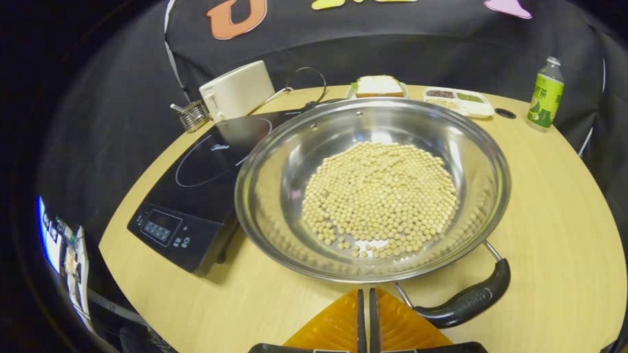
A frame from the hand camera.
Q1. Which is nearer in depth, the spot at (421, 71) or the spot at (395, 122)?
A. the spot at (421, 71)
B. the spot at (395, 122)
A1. B

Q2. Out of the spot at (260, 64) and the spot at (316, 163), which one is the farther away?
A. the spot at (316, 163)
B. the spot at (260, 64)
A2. B

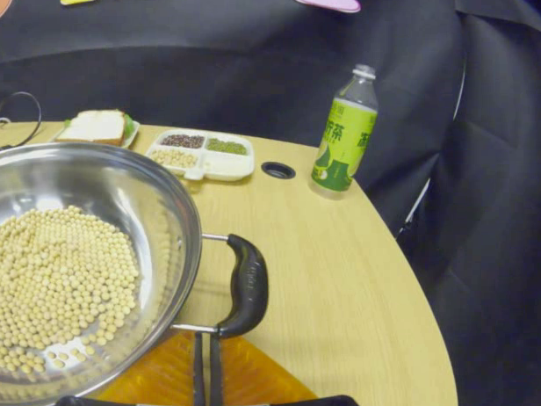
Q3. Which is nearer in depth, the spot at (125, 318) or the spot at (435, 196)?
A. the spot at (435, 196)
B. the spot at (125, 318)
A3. B

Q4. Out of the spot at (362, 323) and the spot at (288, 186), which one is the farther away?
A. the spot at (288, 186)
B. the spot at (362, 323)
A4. A

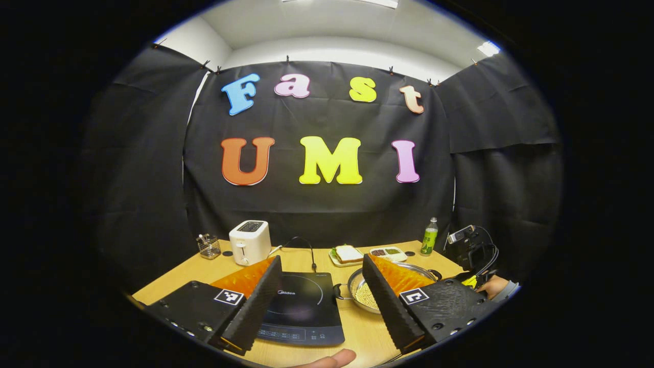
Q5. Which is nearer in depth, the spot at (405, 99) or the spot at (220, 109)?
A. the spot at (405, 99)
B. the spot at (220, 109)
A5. B

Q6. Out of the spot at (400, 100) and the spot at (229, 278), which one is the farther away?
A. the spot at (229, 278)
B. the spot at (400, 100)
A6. B

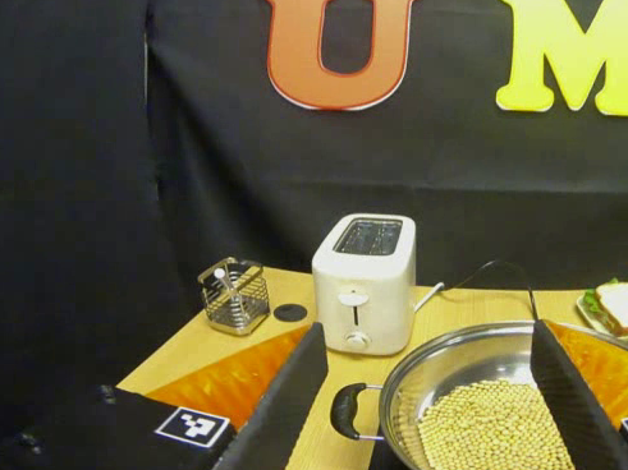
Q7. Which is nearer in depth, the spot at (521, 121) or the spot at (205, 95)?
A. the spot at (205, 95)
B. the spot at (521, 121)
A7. B

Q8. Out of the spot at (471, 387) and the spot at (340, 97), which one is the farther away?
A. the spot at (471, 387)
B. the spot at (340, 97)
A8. B

